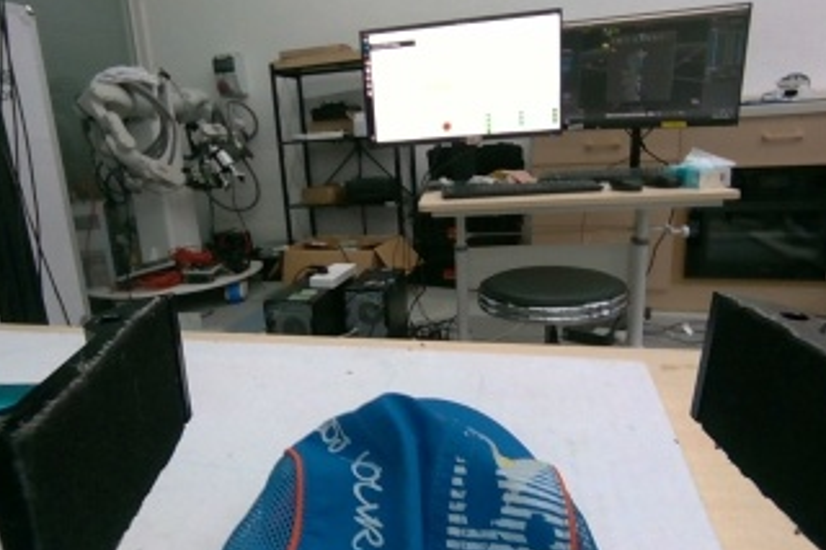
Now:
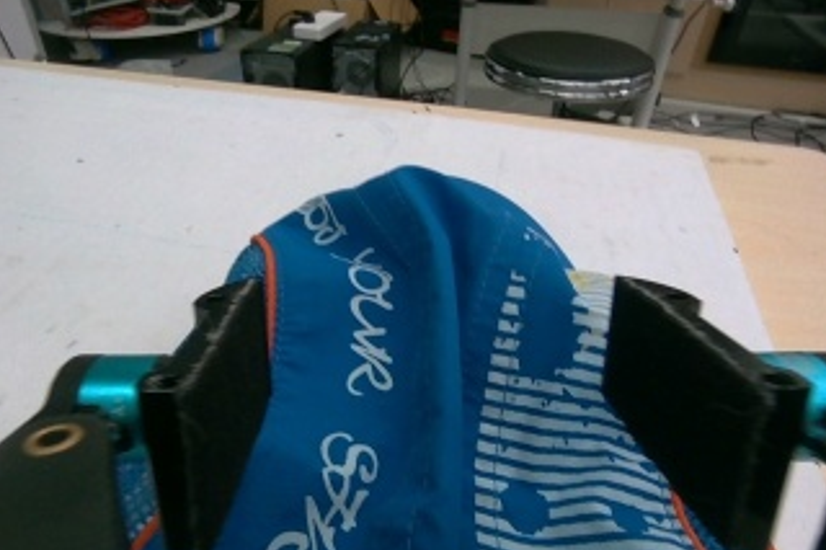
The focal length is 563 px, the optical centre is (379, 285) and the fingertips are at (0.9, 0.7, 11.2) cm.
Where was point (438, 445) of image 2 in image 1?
out of view
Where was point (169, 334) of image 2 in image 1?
[215, 540]
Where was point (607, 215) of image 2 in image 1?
[569, 421]
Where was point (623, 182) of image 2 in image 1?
[582, 393]
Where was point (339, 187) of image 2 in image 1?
[345, 411]
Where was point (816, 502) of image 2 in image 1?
out of view
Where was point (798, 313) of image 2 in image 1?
[731, 491]
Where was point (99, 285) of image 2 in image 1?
[159, 505]
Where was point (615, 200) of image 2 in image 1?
[576, 408]
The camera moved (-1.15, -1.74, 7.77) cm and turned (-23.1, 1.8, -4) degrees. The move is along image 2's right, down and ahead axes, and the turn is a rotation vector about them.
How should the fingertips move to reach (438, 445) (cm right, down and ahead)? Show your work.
Match in image 1: out of view, so can't triangulate
Estimated depth ≈ 12.7 cm
Right of the camera = (x − centre x) × depth ÷ focal length = (438 − 379) × 12.7 ÷ 563 = 1.3 cm
Down from the camera = (y − centre y) × depth ÷ focal length = (445 − 285) × 12.7 ÷ 563 = 3.6 cm
From the fingertips = (right, down, depth) − fingertips = (1.3, 3.6, 12.7) − (0.9, 0.7, 11.2) = (0.4, 2.9, 1.5) cm
Would closing now pinch that exact spot? no
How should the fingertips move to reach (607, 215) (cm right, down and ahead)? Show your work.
Match in image 1: (569, 421)
Lens distortion: small
With the camera's turn undone = (569, 421) rotated by (23.1, -1.8, 4) degrees = (544, 203)
Disparity in x = 544 − 607 = -63 px
Pixels from centre = 544 − 379 = 165 px
Depth = (focal length × move right − pixels from centre × move ahead) ÷ disparity = (563 × (-1.15) − 165 × 7.77) ÷ (-63) = (-647.45 − 1282.05) ÷ (-63) = -1929.5 ÷ (-63) = 30.6 cm
Right of the camera = (x − centre x) × depth ÷ focal length = (607 − 379) × 30.6 ÷ 563 = 12.4 cm
Down from the camera = (y − centre y) × depth ÷ focal length = (215 − 285) × 30.6 ÷ 563 = -3.8 cm
From the fingertips = (right, down, depth) − fingertips = (12.4, -3.8, 30.6) − (0.9, 0.7, 11.2) = (11.5, -4.5, 19.4) cm
Would closing now pinch that exact spot? no
